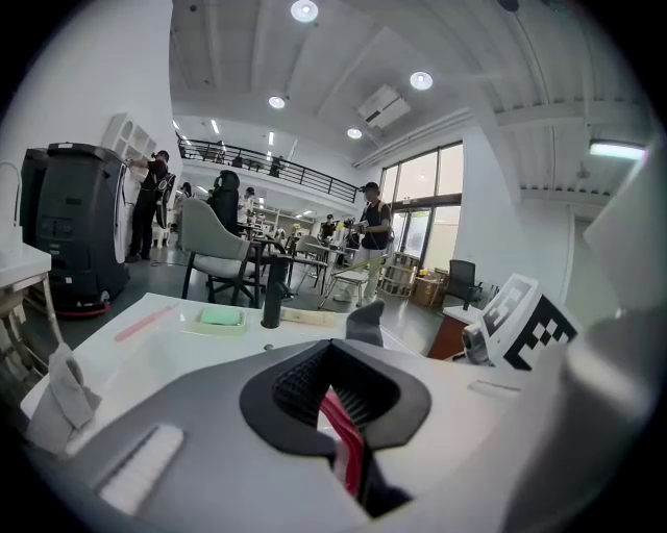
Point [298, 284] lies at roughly 2.34 m from the camera.
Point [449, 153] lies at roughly 3.23 m from the camera.
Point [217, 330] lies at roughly 0.27 m from the camera.
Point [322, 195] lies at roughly 6.00 m from the camera.
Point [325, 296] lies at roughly 2.12 m from the camera.
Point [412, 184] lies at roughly 4.47 m from the camera.
